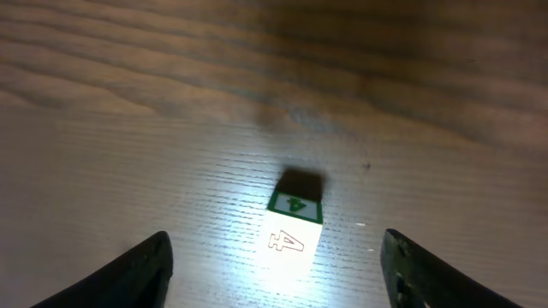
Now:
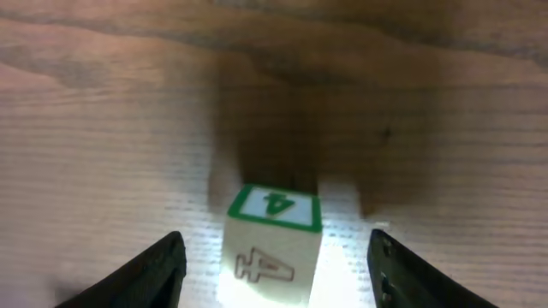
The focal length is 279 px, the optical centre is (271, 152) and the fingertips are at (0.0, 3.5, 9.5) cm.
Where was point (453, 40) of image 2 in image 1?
[412, 114]
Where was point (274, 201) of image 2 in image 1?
[293, 203]
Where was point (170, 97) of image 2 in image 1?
[230, 130]
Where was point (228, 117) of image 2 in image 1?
[266, 146]
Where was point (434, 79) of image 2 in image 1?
[400, 136]
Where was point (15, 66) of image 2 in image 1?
[127, 99]
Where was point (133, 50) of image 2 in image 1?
[209, 98]
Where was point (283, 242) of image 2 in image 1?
[299, 228]
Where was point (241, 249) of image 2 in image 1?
[273, 230]
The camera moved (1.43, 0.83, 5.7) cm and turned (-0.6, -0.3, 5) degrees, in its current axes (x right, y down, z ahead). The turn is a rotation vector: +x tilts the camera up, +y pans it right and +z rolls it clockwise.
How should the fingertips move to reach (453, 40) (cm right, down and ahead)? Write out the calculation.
Match in image 1: (412, 114)
Lens distortion: small
With the camera's turn undone = (412, 114) rotated by (0.6, 0.3, -5) degrees = (410, 99)
Parallax in y = 99 − 40 = 59 px
Pixels from centre = 99 − 152 = -53 px
Depth = (focal length × move down − pixels from centre × move ahead) / parallax = (279 × 0.83 − (-53) × 5.7) / 59 = (231.57 − (-302.1)) / 59 = 533.67 / 59 = 9.0 cm
Right of the camera = (x − centre x) × depth / focal length = (453 − 271) × 9.0 / 279 = 5.9 cm
Down from the camera = (y − centre y) × depth / focal length = (40 − 152) × 9.0 / 279 = -3.6 cm
Offset = (right, down, depth) − fingertips = (5.9, -3.6, 9.0) − (0.0, 3.5, 9.5) = (5.9, -7.1, -0.5) cm
Between the fingers? no
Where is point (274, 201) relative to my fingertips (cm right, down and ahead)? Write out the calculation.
Match in image 1: (293, 203)
Lens distortion: small
With the camera's turn undone = (293, 203) rotated by (0.6, 0.3, -5) degrees = (299, 198)
Parallax in x = 299 − 274 = 25 px
Pixels from centre = 299 − 271 = 28 px
Depth = (focal length × move right − pixels from centre × move ahead) / parallax = (279 × 1.43 − 28 × 5.7) / 25 = (398.97 − 159.6) / 25 = 239.37 / 25 = 9.6 cm
Right of the camera = (x − centre x) × depth / focal length = (274 − 271) × 9.6 / 279 = 0.1 cm
Down from the camera = (y − centre y) × depth / focal length = (201 − 152) × 9.6 / 279 = 1.7 cm
Offset = (right, down, depth) − fingertips = (0.1, 1.7, 9.6) − (0.0, 3.5, 9.5) = (0.1, -1.8, 0.1) cm
Between the fingers? maybe
